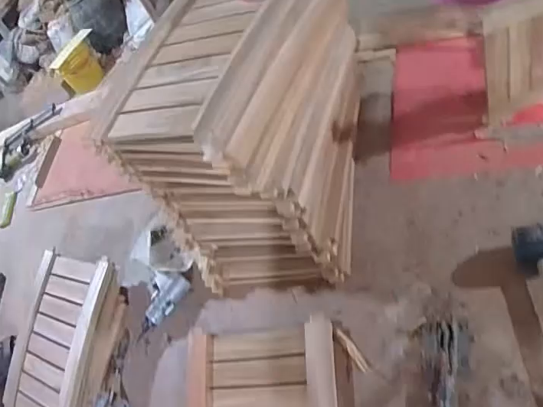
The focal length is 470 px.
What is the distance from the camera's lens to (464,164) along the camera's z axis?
0.87 m

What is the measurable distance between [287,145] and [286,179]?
0.05 metres

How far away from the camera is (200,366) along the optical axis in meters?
0.89

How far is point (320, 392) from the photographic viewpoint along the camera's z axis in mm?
747

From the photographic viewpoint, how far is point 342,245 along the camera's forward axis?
2.790ft

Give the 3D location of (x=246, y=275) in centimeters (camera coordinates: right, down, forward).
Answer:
(-5.2, 13.6, 92.0)

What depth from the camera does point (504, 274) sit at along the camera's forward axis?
0.71m

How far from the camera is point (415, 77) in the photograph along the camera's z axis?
1074 millimetres

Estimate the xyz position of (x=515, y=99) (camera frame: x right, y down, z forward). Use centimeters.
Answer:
(48.5, -21.9, 85.3)

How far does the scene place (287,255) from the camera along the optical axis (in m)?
0.87

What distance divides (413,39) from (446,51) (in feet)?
0.30

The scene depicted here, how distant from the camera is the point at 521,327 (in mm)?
657

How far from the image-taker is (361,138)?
1.02 m

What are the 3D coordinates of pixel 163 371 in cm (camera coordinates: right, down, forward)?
(-25.0, 33.5, 93.7)

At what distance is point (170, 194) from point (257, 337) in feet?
0.99
